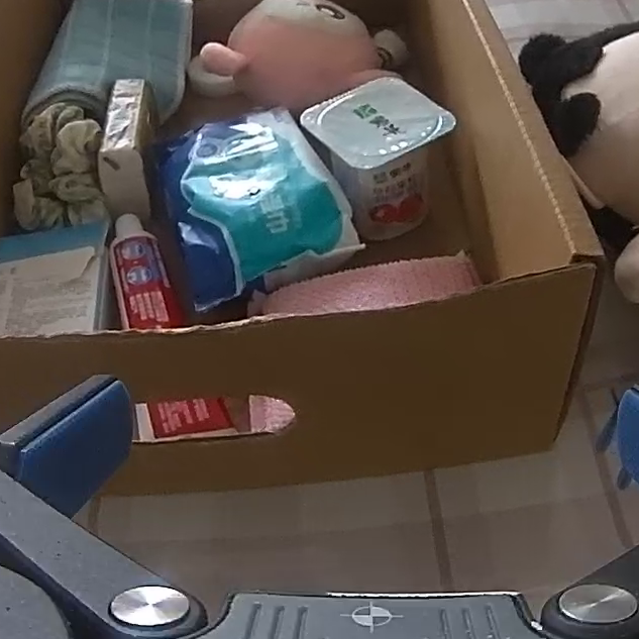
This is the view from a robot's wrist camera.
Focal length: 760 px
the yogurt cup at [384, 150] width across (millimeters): 64
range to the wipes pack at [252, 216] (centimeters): 34.3
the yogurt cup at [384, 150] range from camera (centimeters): 35.6
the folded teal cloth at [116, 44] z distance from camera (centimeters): 47.1
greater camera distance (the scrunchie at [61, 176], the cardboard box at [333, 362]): scrunchie
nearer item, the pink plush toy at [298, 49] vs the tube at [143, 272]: tube
